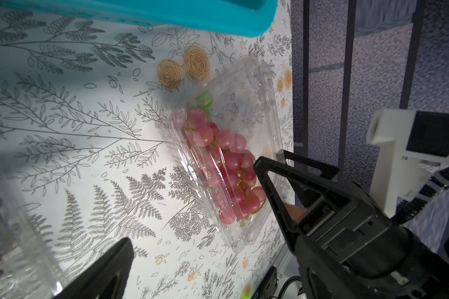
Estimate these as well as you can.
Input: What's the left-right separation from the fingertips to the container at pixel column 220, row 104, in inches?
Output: 0.5 inches right, roughly.
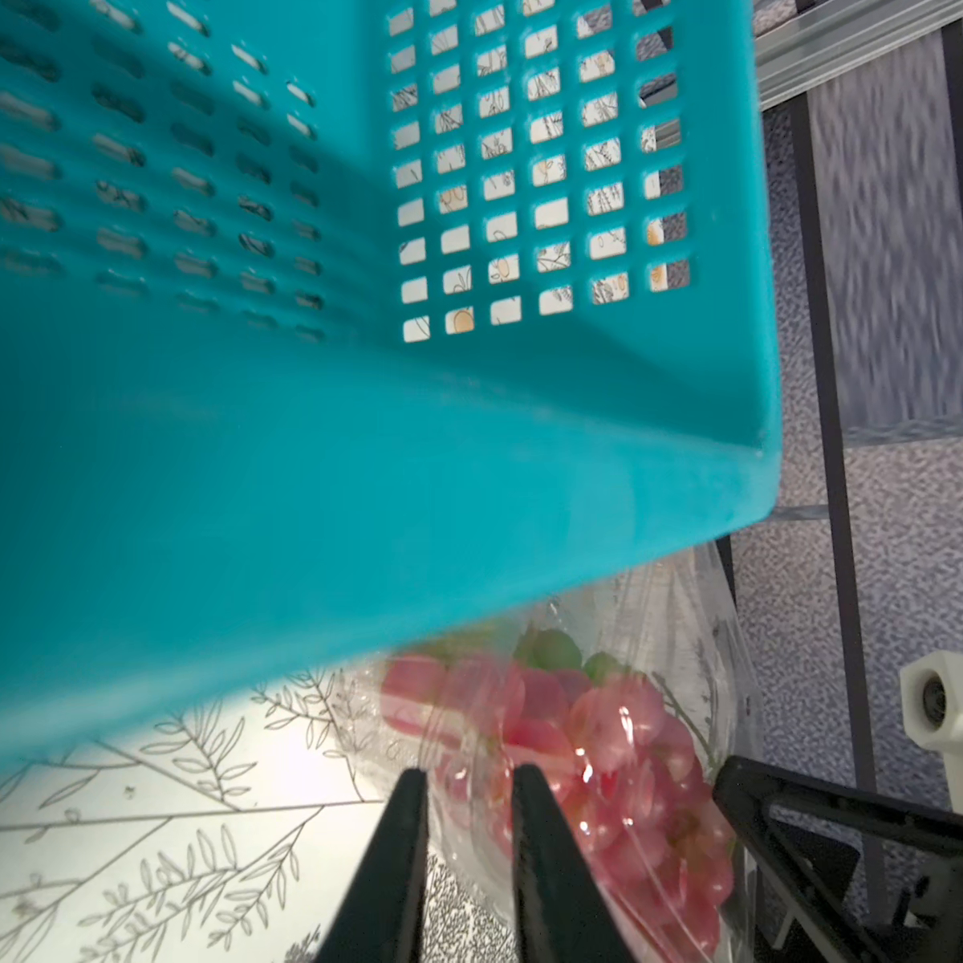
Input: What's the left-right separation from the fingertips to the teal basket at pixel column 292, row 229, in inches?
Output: 1.8 inches left, roughly.
